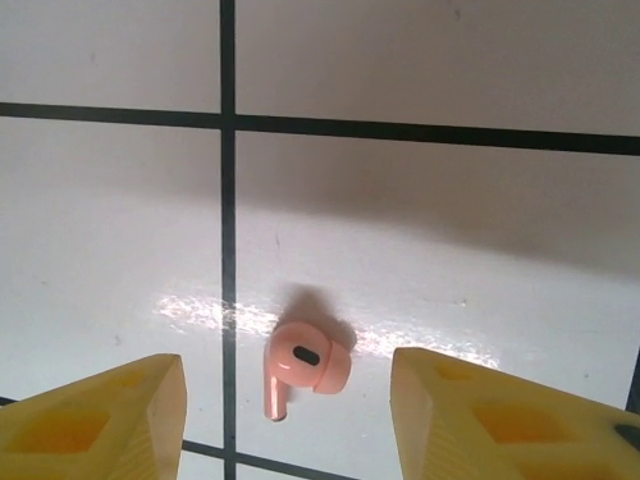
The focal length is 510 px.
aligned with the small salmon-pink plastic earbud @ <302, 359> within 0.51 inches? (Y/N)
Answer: N
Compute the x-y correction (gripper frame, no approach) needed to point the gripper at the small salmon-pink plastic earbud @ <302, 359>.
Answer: right by 0.2 inches / down by 0.9 inches
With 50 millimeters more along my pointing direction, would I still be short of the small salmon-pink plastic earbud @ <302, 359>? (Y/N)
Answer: N
